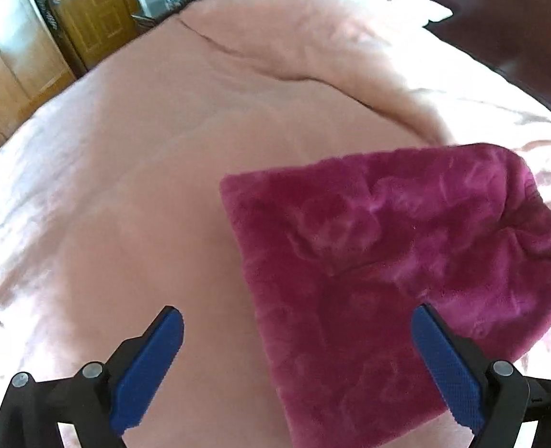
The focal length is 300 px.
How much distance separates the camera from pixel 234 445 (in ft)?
0.654

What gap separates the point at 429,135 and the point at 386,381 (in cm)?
31.5

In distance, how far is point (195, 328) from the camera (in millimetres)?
260

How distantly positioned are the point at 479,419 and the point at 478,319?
0.614 feet

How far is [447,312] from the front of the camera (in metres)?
0.203

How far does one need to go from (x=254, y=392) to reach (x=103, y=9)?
342.7 cm

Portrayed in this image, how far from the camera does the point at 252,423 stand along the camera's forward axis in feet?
0.682

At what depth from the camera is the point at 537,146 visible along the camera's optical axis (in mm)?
314

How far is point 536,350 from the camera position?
0.202 meters

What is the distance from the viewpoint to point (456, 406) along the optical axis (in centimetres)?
6.5

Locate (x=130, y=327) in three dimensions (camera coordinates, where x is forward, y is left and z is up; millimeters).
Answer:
(273, 155, -107)

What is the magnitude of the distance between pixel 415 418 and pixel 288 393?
0.094 meters

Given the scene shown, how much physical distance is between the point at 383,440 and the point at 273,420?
9.2 centimetres

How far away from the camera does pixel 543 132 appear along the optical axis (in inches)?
12.05

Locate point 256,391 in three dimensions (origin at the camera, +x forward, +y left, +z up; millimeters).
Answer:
(222, 18, -140)

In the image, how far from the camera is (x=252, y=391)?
223 mm

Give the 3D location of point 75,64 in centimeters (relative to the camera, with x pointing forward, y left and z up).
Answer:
(178.0, 168.0, 130.3)

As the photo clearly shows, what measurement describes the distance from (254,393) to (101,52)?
3448 mm
